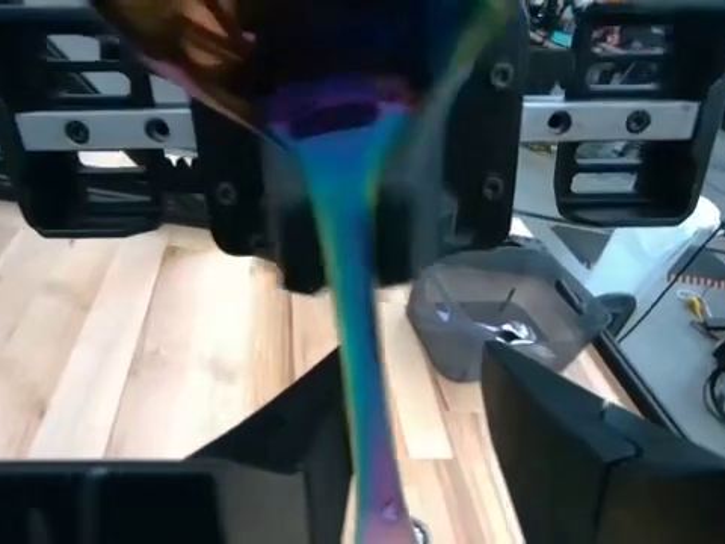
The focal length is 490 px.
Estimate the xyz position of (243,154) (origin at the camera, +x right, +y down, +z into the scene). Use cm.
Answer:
(-2.8, -2.7, 11.6)

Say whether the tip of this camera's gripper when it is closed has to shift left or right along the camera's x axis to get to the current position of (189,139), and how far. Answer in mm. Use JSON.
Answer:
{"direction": "left", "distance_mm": 59}

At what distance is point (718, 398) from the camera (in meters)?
1.977

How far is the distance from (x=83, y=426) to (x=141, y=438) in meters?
0.041

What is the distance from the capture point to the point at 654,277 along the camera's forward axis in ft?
7.019

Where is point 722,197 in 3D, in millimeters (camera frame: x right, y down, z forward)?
(3197, -664, 4188)

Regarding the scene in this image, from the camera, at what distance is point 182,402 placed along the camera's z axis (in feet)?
1.292

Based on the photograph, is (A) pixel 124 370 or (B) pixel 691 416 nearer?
(A) pixel 124 370

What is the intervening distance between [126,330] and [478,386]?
13.34 inches

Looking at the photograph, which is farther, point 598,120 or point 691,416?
point 691,416

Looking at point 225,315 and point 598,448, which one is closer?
point 598,448

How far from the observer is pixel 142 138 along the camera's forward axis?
0.414 feet

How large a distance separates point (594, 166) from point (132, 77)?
12.9 centimetres

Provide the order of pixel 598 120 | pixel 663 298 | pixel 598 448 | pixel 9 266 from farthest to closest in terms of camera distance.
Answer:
pixel 663 298 > pixel 9 266 > pixel 598 120 > pixel 598 448

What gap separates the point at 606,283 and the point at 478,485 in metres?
2.182

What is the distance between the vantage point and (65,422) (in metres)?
0.355

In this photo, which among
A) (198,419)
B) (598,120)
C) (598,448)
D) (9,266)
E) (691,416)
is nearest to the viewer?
(598,448)

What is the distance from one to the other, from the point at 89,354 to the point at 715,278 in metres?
3.575

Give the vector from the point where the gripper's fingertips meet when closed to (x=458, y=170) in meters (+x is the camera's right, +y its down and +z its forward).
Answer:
(0.009, -0.044, 0.010)

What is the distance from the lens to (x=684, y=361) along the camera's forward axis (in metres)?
2.161

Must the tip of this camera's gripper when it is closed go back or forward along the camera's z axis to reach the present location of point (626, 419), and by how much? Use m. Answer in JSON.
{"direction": "back", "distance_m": 0.040}

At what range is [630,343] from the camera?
7.112 ft

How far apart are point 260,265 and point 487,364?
0.481m

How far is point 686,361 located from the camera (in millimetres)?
2165

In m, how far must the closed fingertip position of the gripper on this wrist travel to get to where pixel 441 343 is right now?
0.392

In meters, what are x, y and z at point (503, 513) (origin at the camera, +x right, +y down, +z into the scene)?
(0.114, 0.195, 0.388)

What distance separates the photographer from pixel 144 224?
0.456 feet
